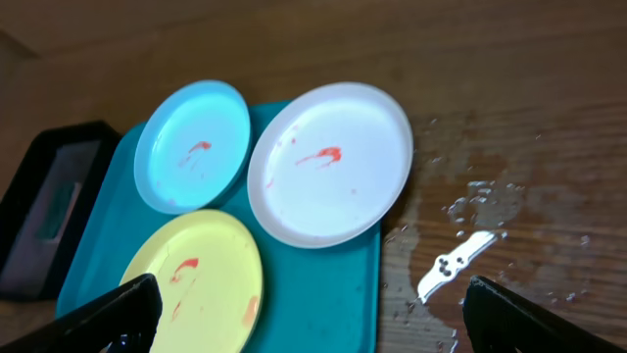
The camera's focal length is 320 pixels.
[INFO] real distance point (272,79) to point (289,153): 0.140 metres
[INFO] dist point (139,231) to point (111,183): 0.111 metres
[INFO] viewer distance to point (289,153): 0.370 metres
